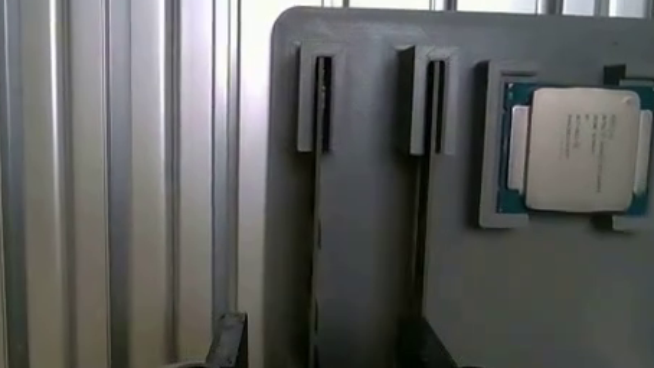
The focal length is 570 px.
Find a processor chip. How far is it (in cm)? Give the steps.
Location: (584, 132)
Edge pixels: (581, 212), (584, 89)
Size in the image = √((584 - 581)² + (212 - 89)²) = 123 px
True size ≈ 4.2 cm
Depth = focal length × true size / size in the image = 570 × 4.2 / 123 = 19.5 cm
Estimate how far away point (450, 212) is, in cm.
20.6
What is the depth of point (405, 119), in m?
0.19
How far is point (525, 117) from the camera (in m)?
0.19
